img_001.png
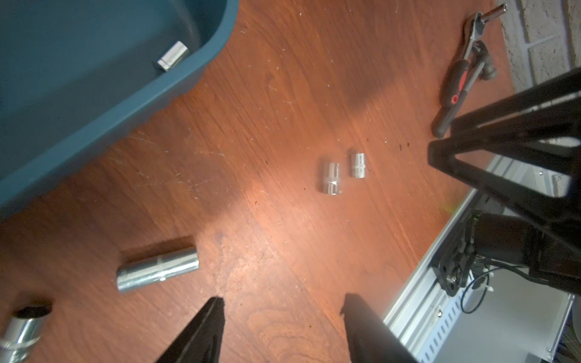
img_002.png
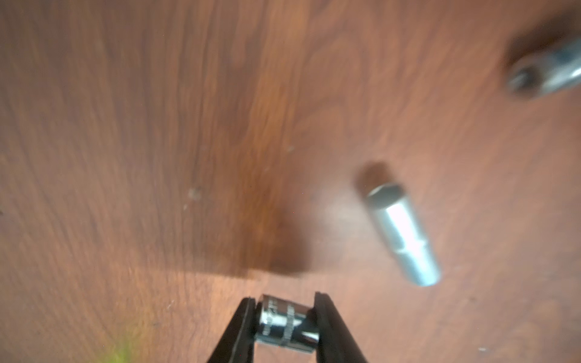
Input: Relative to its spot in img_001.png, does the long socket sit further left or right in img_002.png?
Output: right
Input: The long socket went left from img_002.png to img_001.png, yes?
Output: yes
